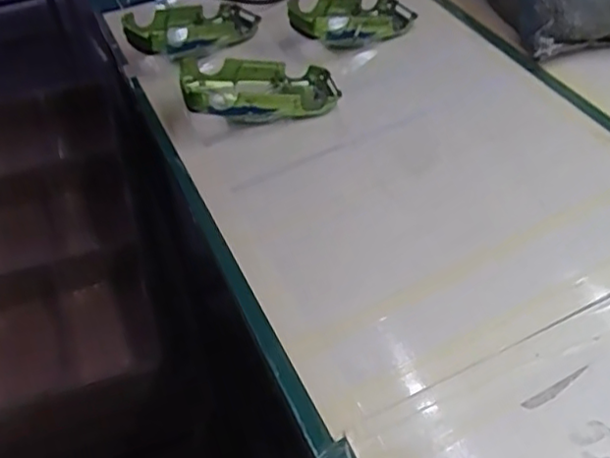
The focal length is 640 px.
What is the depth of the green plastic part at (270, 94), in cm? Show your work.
Endpoints: (179, 85), (341, 96)
Physical size ≈ 13.9 cm
Size in the image = √((341 − 179)² + (96 − 85)²) = 162 px
Distance = focal length × physical size ÷ size in the image = 640 × 13.9 ÷ 162 = 54.9 cm
